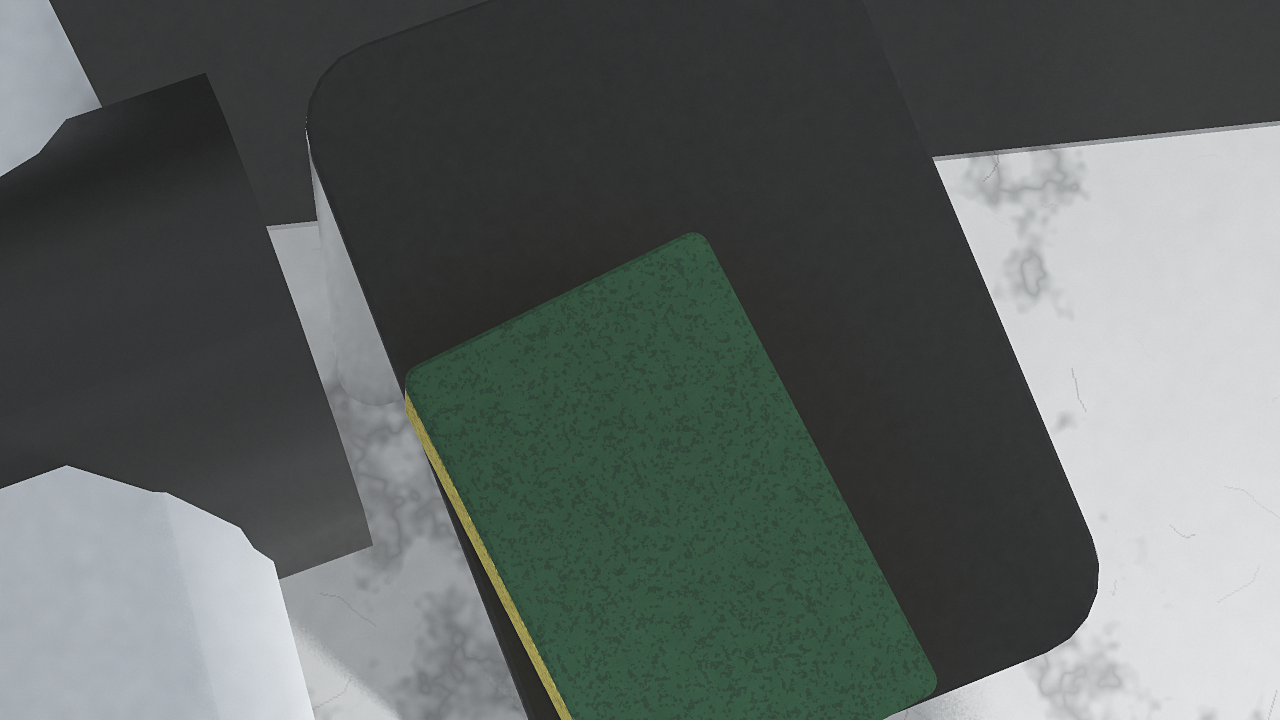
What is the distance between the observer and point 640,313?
534mm

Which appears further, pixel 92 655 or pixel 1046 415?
pixel 1046 415

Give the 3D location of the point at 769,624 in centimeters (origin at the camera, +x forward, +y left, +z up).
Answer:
(52.5, -2.5, -5.0)

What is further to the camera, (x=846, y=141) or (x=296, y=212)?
(x=296, y=212)

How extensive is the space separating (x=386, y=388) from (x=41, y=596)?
40.2 centimetres

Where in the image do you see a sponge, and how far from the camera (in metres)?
(662, 508), 0.527 metres

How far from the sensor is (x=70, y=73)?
45.6 centimetres

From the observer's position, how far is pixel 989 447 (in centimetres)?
56.8

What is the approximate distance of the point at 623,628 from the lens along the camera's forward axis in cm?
52.2

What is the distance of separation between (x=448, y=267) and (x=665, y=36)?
0.07 metres

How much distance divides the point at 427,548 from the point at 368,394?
51mm

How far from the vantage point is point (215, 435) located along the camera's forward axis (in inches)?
16.66

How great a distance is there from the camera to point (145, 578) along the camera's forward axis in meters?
0.42

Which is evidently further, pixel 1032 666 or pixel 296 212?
pixel 296 212

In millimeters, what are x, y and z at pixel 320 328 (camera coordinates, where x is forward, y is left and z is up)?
(842, 97, 10)

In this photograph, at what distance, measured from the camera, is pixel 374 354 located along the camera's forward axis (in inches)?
29.74

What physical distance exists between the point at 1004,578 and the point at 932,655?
22 millimetres

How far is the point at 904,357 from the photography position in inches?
22.45
